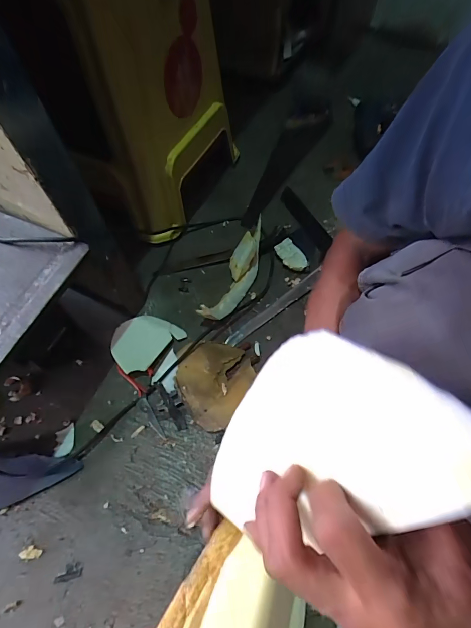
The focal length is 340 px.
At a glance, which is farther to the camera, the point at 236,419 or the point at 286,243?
the point at 286,243

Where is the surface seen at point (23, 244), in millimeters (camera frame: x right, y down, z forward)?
(-278, -91, 448)

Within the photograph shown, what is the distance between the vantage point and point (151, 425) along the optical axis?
577mm

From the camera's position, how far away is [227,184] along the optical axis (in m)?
0.887

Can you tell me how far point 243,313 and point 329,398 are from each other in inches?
19.16

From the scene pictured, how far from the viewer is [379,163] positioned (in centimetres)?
29.4

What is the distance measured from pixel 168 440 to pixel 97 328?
266 millimetres

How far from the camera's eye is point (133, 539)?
503 millimetres

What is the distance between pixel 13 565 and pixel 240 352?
45.4cm

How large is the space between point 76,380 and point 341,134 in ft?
2.995

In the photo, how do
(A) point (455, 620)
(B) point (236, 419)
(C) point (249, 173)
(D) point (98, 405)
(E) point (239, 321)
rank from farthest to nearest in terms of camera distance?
1. (C) point (249, 173)
2. (E) point (239, 321)
3. (D) point (98, 405)
4. (B) point (236, 419)
5. (A) point (455, 620)

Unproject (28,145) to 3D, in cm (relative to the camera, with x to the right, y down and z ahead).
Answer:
(-22.3, -18.1, 36.8)

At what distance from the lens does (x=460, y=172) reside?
0.221m

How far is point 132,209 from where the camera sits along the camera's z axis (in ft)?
2.404

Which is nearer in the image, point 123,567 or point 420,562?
point 420,562

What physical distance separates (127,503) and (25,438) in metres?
0.204

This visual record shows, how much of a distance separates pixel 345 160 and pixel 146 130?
491 millimetres

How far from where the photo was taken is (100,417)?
58.2 cm

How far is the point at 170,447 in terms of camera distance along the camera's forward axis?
0.561 metres

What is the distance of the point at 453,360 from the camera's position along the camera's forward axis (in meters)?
0.184

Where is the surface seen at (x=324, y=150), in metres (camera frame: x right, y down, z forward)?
(0.237, -0.435, 0.910)

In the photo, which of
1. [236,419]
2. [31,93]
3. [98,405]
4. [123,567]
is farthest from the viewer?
[98,405]

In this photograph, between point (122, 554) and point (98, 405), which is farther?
point (98, 405)
